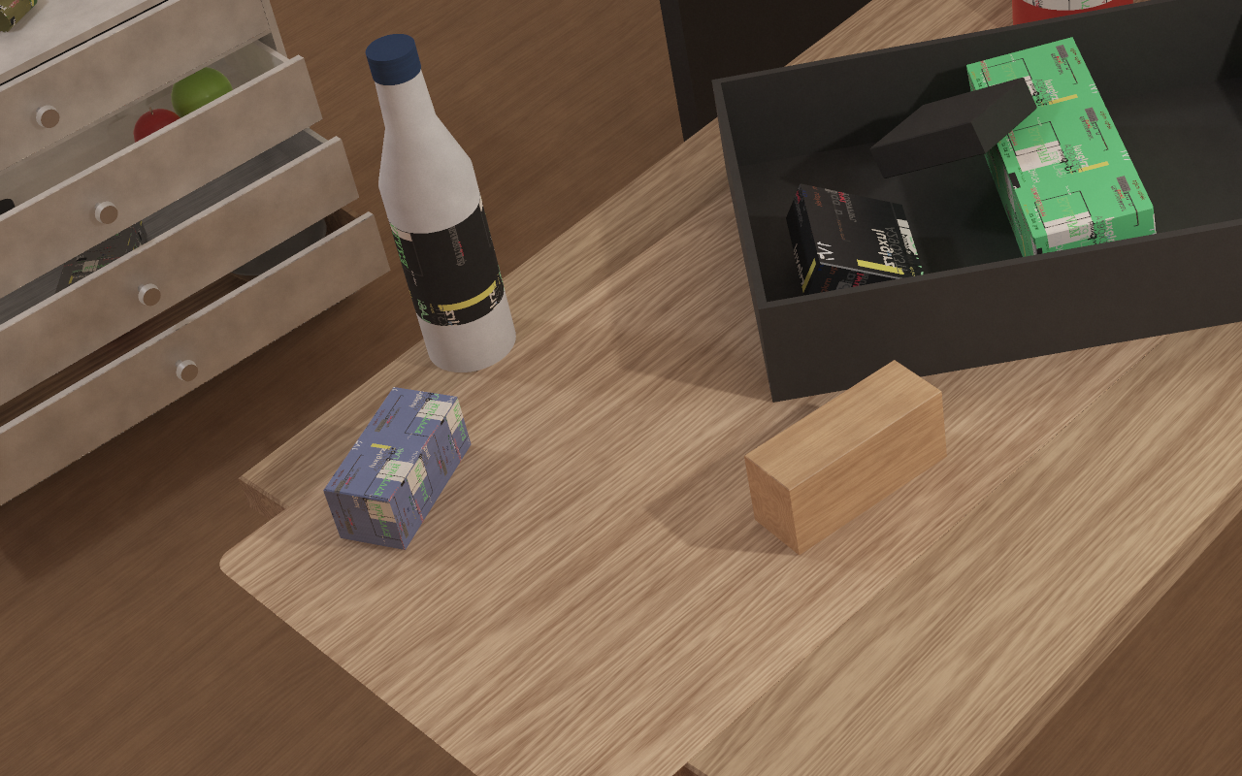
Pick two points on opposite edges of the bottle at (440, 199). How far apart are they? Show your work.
Physical size: about 5.9 cm
Opposite edges: (387, 214), (479, 190)
Size in the image = sqrt((479 - 387)^2 + (214 - 190)^2) = 95 px
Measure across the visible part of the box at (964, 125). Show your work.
Physical size: about 10.9 cm
Opposite edges: (872, 152), (1035, 106)
Size in the image = sqrt((1035 - 872)^2 + (152 - 106)^2) = 169 px
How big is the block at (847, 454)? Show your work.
Physical size: about 12.9 cm
Opposite edges: (754, 516), (942, 392)
Size in the image = sqrt((942 - 754)^2 + (516 - 392)^2) = 225 px
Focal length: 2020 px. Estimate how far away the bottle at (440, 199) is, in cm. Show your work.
Distance from the camera = focal length * physical size / size in the image = 2020 * 5.9 / 95 = 125.5 cm
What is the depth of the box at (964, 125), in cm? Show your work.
Distance from the camera = focal length * physical size / size in the image = 2020 * 10.9 / 169 = 130.3 cm
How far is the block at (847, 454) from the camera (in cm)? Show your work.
Distance from the camera = focal length * physical size / size in the image = 2020 * 12.9 / 225 = 115.8 cm
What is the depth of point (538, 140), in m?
3.111
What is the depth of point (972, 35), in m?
1.394
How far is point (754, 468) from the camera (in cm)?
114.5
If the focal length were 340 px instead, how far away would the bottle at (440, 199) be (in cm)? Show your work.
Distance from the camera = focal length * physical size / size in the image = 340 * 5.9 / 95 = 21.1 cm
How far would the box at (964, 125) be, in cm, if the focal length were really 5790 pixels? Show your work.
Distance from the camera = focal length * physical size / size in the image = 5790 * 10.9 / 169 = 373.4 cm
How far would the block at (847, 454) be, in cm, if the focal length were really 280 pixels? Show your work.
Distance from the camera = focal length * physical size / size in the image = 280 * 12.9 / 225 = 16.1 cm
